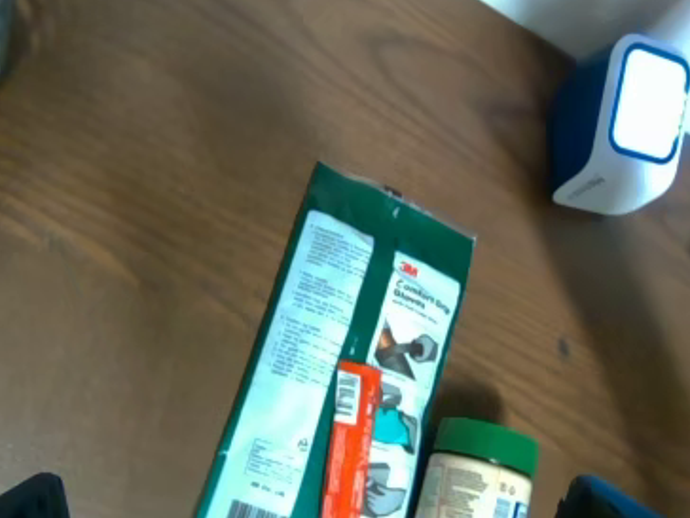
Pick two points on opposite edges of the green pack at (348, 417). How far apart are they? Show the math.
Actual span ≈ 12.8 cm
Opposite edges: (242, 384), (419, 440)
Span in the image = sqrt((419 - 242)^2 + (440 - 384)^2) = 186 px
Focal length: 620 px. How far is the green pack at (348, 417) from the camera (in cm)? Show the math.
Depth = focal length * actual span / span in the image = 620 * 12.8 / 186 = 42.7 cm
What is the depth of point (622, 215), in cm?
55.0
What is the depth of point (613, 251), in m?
0.54
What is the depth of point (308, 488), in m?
0.38
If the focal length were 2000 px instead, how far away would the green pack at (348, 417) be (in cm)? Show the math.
Depth = focal length * actual span / span in the image = 2000 * 12.8 / 186 = 137.6 cm
